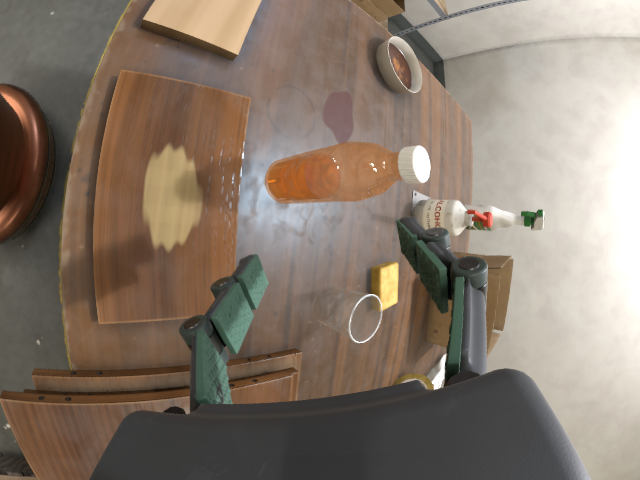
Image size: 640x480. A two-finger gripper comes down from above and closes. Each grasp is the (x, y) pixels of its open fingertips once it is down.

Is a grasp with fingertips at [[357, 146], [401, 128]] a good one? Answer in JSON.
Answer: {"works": false, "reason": "slips"}

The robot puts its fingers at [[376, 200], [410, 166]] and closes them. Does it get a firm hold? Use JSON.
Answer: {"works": true}

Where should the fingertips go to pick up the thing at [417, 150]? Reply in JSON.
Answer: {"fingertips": [[386, 136], [394, 197]]}

